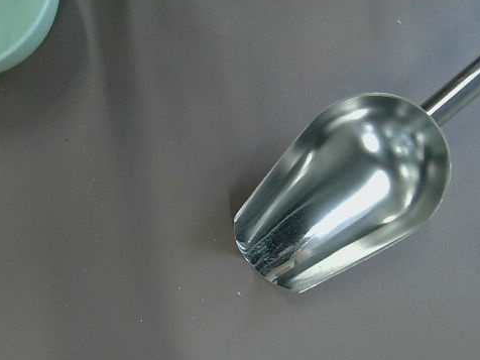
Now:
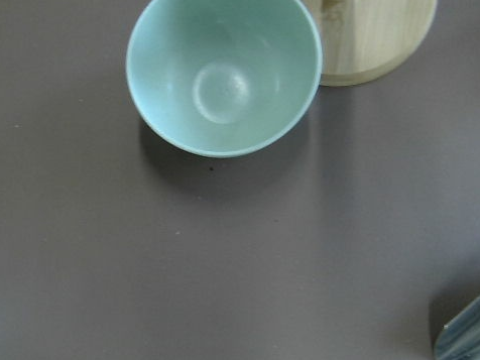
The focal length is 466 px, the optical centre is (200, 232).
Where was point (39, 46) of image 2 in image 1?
out of view
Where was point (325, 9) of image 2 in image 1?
out of view
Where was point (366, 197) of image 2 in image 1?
[152, 99]
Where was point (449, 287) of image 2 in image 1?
[246, 179]
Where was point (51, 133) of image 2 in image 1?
out of view
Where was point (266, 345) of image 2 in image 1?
[76, 269]
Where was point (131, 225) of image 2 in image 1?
out of view
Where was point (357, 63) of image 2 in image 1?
out of view
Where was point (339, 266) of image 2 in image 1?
[135, 176]
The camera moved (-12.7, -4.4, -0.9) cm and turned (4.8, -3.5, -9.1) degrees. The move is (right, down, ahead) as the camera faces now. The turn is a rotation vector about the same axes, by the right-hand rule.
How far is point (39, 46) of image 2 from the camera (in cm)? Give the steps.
Same point in image 1: out of view, so can't triangulate
Depth by eye ≈ 39.6 cm
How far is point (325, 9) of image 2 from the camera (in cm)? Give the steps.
Same point in image 1: out of view, so can't triangulate
Depth by eye ≈ 36.4 cm
